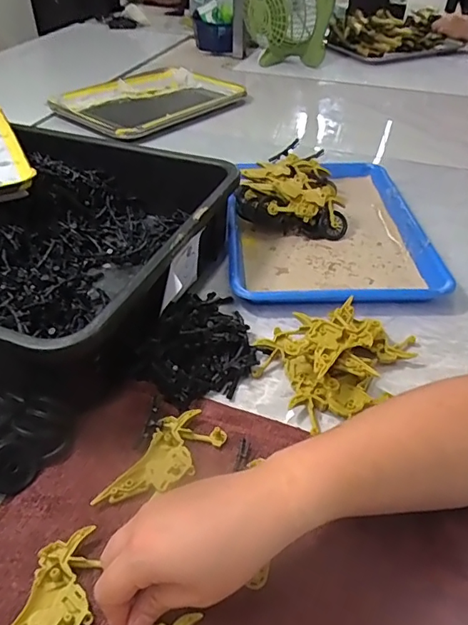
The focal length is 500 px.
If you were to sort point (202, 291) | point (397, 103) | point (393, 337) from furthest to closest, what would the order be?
1. point (397, 103)
2. point (202, 291)
3. point (393, 337)

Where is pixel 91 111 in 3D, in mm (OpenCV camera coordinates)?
(-296, -416, 1030)

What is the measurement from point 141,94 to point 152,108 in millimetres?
45

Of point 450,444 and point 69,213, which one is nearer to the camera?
point 450,444

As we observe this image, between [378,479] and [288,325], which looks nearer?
[378,479]

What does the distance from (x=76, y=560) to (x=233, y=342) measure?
8.96 inches

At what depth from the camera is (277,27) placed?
1221 millimetres

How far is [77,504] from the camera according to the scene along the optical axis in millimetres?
369

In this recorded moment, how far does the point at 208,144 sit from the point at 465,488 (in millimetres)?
820

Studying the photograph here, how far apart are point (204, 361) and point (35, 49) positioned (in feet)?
6.151

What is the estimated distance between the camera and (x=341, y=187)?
2.529 feet

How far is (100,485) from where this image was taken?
37.8cm

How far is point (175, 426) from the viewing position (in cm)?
41.2

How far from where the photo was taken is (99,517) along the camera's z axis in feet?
1.185

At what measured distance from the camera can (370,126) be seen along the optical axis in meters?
1.060

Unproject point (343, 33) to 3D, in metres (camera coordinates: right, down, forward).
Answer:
(0.305, -0.778, 1.384)

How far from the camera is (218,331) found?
18.87 inches

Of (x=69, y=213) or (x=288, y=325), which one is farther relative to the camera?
(x=69, y=213)

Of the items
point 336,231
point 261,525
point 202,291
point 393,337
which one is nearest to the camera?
point 261,525

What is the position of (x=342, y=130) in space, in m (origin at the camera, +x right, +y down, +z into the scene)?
(0.235, -0.394, 1.076)

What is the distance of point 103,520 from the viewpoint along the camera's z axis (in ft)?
1.181

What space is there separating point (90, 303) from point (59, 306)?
3.5cm

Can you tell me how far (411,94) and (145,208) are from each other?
833mm
